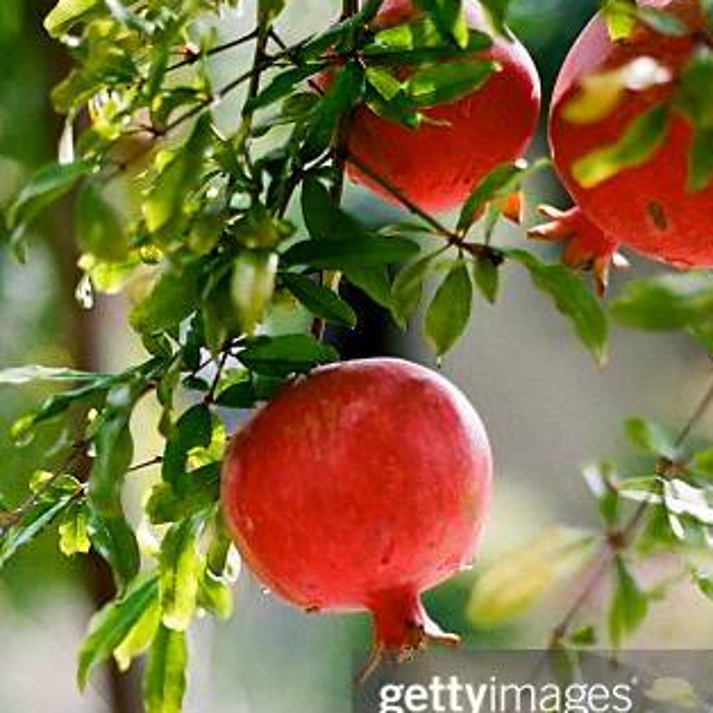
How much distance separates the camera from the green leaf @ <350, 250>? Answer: 78.4 cm.
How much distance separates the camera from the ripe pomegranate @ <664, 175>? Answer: 73.6 cm.
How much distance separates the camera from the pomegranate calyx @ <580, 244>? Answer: 83.5 cm.
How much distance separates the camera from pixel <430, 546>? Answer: 76.6 cm.
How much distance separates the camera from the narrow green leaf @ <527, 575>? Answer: 67.3 cm.
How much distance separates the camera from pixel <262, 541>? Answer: 76.1 cm.
